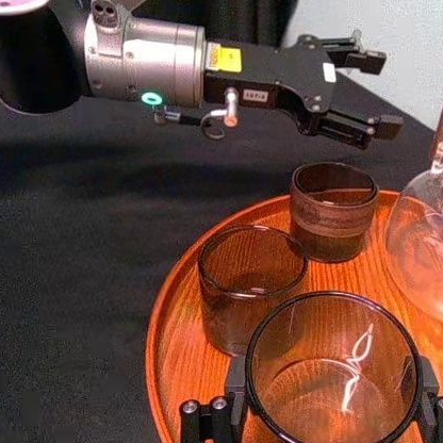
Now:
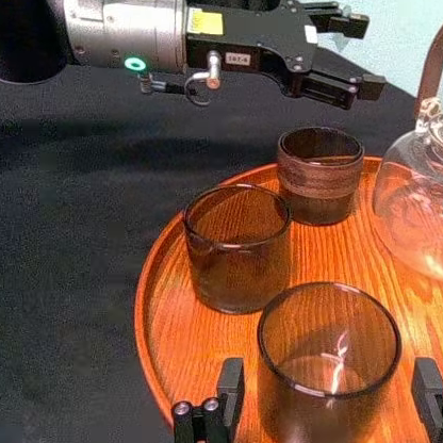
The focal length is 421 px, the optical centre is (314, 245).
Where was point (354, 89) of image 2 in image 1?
[371, 131]
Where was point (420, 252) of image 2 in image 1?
[433, 295]
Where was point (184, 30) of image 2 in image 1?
[203, 67]
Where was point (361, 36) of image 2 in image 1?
[377, 73]
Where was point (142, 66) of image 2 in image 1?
[158, 101]
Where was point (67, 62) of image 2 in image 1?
[82, 94]
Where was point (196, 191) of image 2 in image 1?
[206, 221]
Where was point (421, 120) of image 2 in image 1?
[437, 161]
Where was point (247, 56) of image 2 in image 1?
[265, 94]
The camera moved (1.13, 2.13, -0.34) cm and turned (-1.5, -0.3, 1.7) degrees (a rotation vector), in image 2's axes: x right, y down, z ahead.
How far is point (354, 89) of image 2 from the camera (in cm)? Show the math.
Match in image 1: (371, 131)
Lens distortion: small
With the camera's turn undone = (371, 131) rotated by (1.5, 0.3, -1.7) degrees = (370, 117)
Parallax in y = 117 - 89 = 28 px
Pixels from centre = 117 - 245 = -128 px
Depth = (focal length × move down - pixels from centre × move ahead) / parallax = (421 × 2.13 - (-128) × (-0.34)) / 28 = (896.73 - 43.52) / 28 = 853.21 / 28 = 30.5 cm
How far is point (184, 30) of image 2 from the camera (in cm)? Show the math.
Match in image 1: (203, 67)
Lens distortion: small
With the camera's turn undone = (203, 67) rotated by (1.5, 0.3, -1.7) degrees = (199, 58)
Parallax in y = 58 - 30 = 28 px
Pixels from centre = 58 - 245 = -187 px
Depth = (focal length × move down - pixels from centre × move ahead) / parallax = (421 × 2.13 - (-187) × (-0.34)) / 28 = (896.73 - 63.58) / 28 = 833.15 / 28 = 29.8 cm
